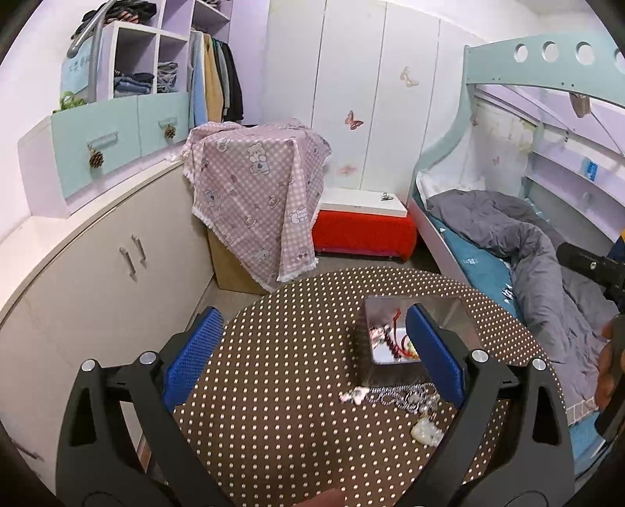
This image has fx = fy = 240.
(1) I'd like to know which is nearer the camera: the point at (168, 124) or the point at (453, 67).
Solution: The point at (168, 124).
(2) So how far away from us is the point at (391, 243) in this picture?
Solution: 60.1 inches.
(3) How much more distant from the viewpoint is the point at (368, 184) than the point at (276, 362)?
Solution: 55.9 inches.
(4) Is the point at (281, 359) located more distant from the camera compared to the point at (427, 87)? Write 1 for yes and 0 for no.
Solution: 0
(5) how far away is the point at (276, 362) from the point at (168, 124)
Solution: 39.1 inches.
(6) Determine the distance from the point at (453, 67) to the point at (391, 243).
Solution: 54.2 inches.
